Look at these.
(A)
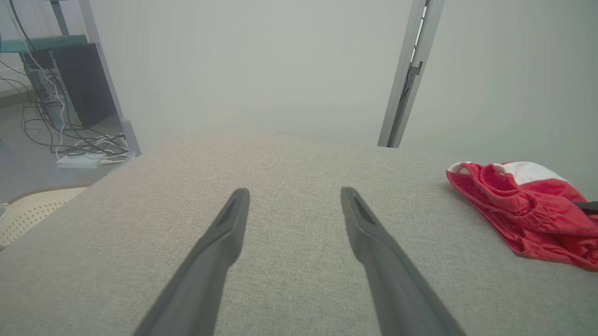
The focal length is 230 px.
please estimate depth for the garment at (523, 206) 222 millimetres
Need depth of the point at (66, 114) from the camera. 1161 millimetres
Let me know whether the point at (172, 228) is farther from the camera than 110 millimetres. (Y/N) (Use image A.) Y
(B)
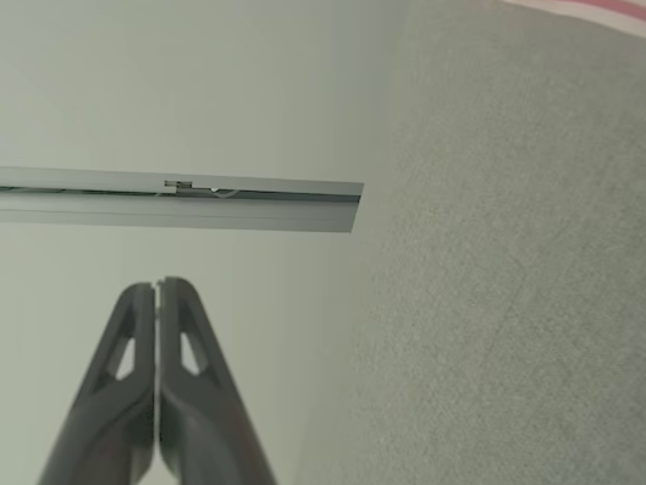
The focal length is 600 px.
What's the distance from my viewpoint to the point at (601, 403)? 191 millimetres
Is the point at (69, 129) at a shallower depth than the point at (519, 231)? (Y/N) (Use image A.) N
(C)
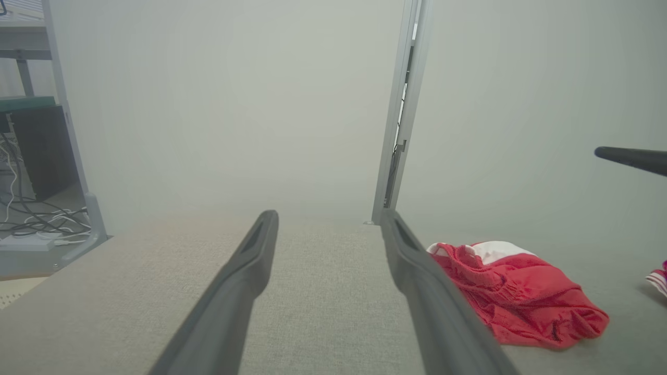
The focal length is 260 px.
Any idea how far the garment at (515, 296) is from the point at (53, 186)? 1935 millimetres
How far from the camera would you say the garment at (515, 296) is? 259 millimetres
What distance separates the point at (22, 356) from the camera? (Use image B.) 778 millimetres
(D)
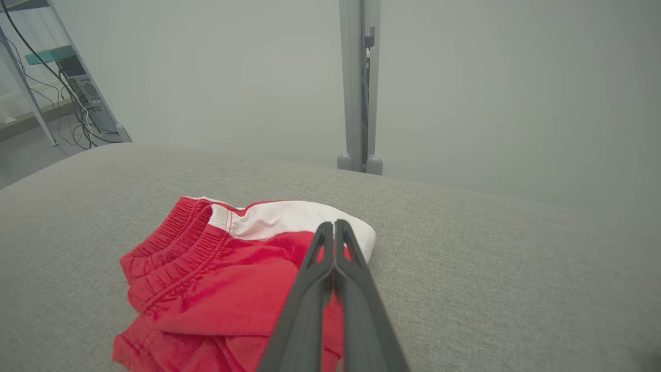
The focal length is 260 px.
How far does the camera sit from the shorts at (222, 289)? 142 millimetres
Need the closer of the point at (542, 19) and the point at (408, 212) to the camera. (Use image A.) The point at (408, 212)
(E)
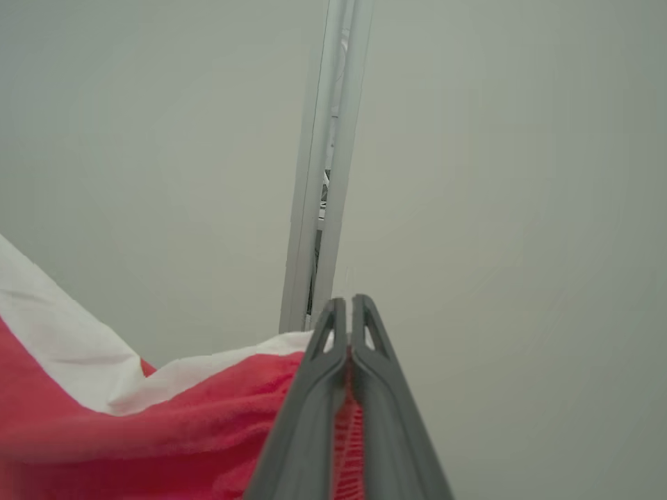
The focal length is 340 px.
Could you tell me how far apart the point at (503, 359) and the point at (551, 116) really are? 282 millimetres
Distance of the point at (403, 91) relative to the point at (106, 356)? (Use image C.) 730 millimetres
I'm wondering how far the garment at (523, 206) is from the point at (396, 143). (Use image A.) 540 millimetres
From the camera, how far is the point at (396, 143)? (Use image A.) 736 millimetres
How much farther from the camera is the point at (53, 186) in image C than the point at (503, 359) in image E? 856 millimetres
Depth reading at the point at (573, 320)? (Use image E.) 365 millimetres
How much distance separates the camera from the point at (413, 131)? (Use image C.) 703 millimetres
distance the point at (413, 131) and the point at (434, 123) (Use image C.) 60 millimetres
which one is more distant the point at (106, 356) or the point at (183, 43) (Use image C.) The point at (183, 43)
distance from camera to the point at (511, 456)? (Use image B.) 225 millimetres
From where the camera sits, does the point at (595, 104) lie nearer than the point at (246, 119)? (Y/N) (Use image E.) Y
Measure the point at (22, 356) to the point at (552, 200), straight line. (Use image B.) 764 millimetres
